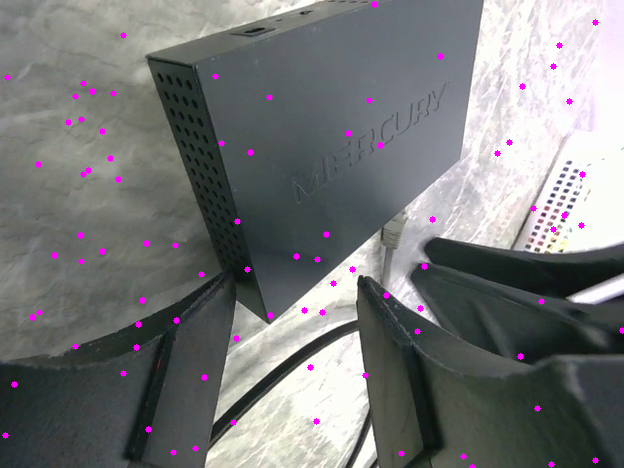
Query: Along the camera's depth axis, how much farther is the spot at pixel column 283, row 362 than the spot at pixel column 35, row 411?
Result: Around 6.1 in.
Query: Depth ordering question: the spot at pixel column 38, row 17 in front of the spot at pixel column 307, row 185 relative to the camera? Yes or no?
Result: Yes.
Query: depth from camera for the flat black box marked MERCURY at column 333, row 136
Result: Around 5.3 in.
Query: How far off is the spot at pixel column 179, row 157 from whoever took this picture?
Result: Around 4.9 in.
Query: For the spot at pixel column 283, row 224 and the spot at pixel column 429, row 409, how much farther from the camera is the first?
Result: Around 2.8 in.
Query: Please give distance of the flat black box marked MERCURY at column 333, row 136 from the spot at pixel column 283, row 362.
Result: Around 4.9 in.
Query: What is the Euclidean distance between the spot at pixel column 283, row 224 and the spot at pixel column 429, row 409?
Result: Around 3.3 in.
